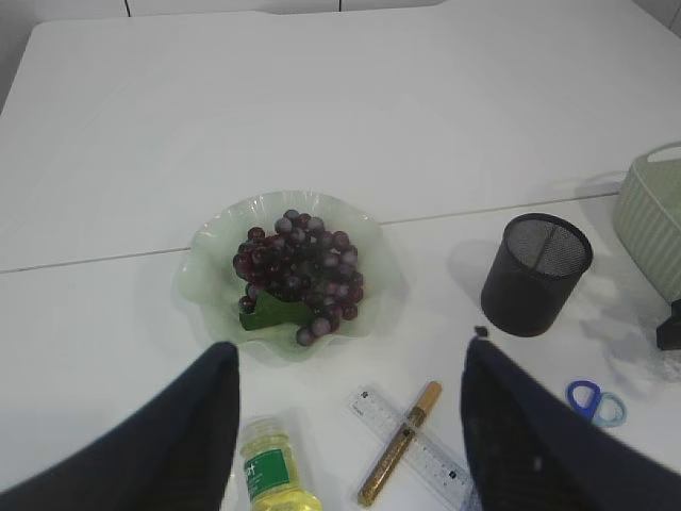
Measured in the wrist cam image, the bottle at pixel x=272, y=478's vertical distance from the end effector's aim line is 24.0 cm down.
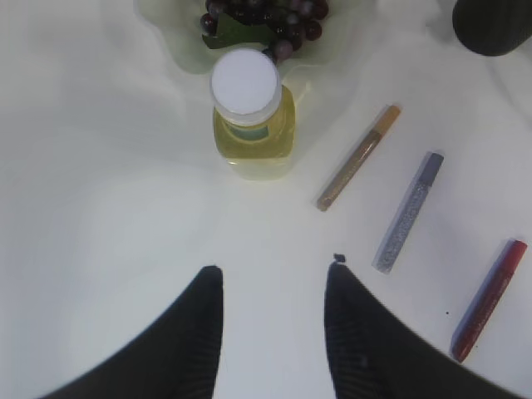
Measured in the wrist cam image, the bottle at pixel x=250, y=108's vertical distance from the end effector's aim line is 3.2 cm up.
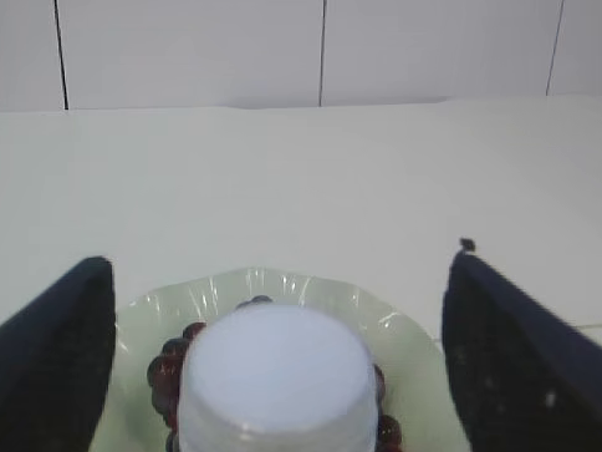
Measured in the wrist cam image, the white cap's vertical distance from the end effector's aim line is 1.2 cm down.
